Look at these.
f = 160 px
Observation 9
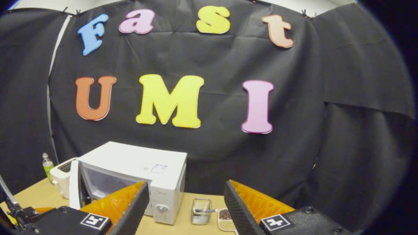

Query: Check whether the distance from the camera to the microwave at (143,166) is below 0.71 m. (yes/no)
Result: yes
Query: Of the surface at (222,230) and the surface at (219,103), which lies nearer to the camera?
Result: the surface at (222,230)
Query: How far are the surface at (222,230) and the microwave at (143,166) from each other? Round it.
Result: 0.42 m
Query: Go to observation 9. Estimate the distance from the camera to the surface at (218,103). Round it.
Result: 0.77 m
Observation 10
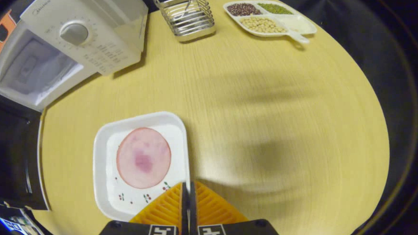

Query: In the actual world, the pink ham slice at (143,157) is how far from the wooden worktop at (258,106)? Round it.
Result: 0.15 m
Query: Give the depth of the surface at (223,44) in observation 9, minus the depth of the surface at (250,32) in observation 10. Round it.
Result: 0.53 m
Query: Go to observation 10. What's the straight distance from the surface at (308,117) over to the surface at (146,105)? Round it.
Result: 0.22 m
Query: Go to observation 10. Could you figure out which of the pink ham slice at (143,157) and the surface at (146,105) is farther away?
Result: the surface at (146,105)
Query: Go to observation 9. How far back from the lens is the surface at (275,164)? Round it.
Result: 0.81 m
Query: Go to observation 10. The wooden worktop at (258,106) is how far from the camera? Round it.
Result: 0.18 m
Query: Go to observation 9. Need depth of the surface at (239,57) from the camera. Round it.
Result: 0.75 m
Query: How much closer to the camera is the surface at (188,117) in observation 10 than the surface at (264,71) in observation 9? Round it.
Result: 0.57 m
